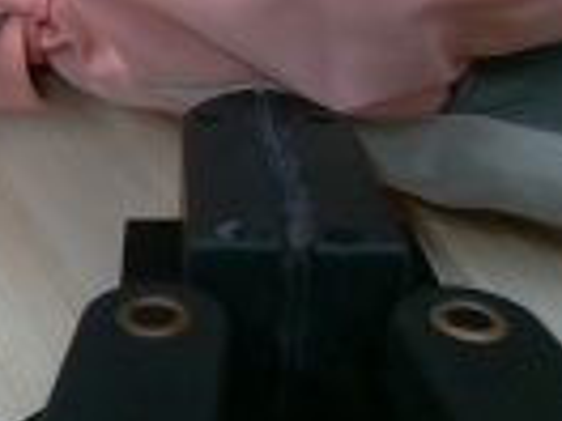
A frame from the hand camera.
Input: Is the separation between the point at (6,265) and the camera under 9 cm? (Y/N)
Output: N.
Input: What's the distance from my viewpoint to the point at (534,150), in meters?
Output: The range from the camera to the point at (534,150) is 0.10 m.
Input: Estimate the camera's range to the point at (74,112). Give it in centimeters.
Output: In camera coordinates, the point at (74,112) has a depth of 13 cm.
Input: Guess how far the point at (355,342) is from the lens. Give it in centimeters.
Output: The range from the camera to the point at (355,342) is 7 cm.
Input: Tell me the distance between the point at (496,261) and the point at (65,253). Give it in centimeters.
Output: The distance from the point at (496,261) to the point at (65,253) is 5 cm.
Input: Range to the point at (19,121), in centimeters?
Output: In camera coordinates, the point at (19,121) has a depth of 13 cm.
